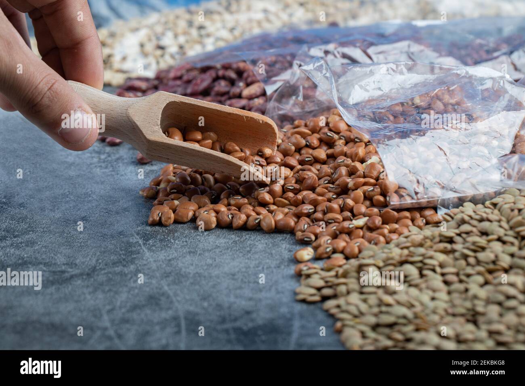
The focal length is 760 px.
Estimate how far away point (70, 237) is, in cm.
29.7
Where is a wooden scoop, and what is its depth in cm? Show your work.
Position in the image: (181, 116)
Opposite edges: (68, 82), (276, 148)
Span in pixels = sqrt((276 - 68)**2 + (148 - 82)**2) = 218 px
Physical span ~ 8.7 cm
Depth = focal length * physical span / span in pixels = 760 * 8.7 / 218 = 30.3 cm
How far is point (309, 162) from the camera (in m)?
0.323
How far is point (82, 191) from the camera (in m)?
0.332
